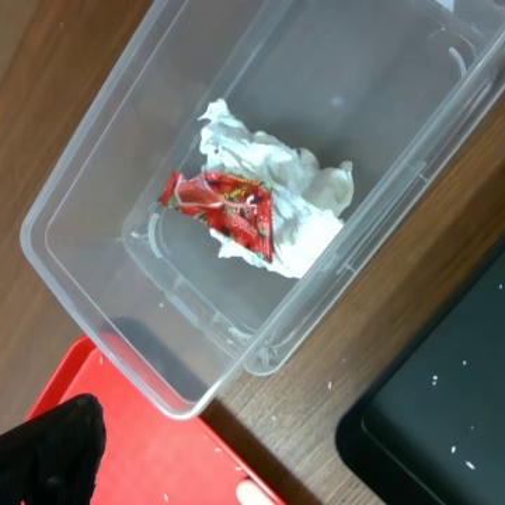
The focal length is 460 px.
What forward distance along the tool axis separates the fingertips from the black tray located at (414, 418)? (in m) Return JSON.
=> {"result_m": 0.179}
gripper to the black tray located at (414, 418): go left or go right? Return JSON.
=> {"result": "right"}
